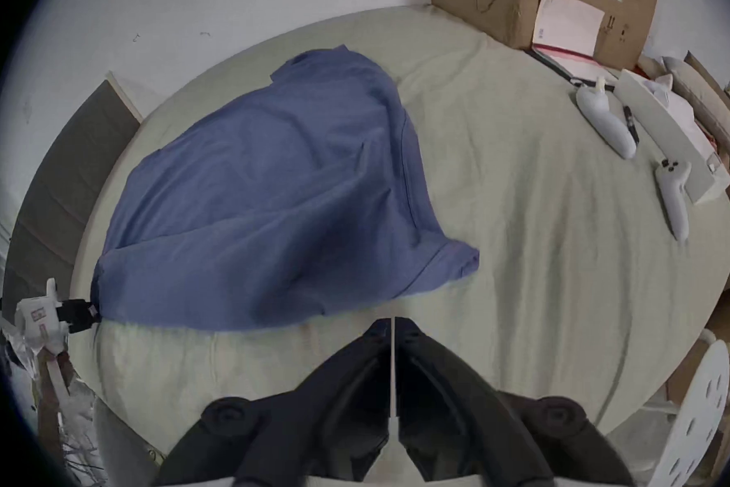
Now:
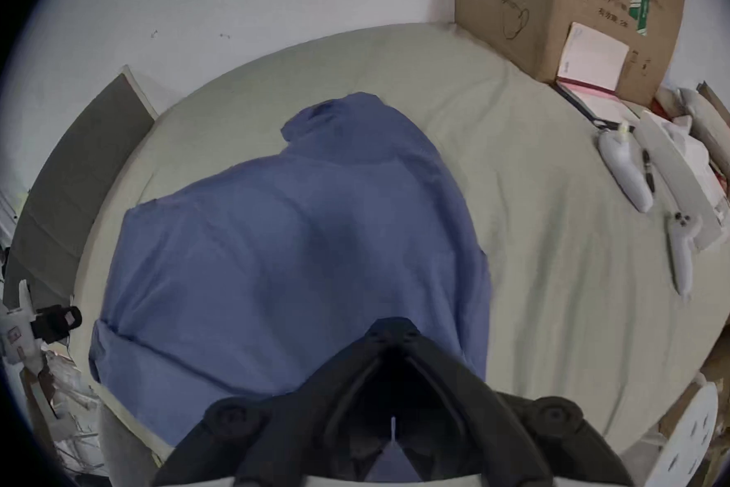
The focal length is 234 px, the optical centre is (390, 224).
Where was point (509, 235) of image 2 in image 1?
[480, 177]
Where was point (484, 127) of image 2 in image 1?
[454, 86]
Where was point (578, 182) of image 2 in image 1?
[554, 130]
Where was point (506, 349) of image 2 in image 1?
[485, 292]
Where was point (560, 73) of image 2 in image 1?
[535, 40]
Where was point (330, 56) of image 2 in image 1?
[307, 41]
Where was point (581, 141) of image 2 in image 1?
[557, 96]
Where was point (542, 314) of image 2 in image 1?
[524, 254]
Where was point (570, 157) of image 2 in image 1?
[544, 109]
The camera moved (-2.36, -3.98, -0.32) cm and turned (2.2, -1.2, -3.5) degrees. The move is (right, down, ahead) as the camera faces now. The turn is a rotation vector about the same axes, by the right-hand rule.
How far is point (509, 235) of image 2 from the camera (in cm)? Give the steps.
Match in image 1: (480, 177)
Lens distortion: too large to triangulate
Depth by eye ~ 20.3 cm
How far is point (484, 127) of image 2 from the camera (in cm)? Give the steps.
Match in image 1: (454, 86)
Lens distortion: too large to triangulate
Depth by eye ~ 28.6 cm
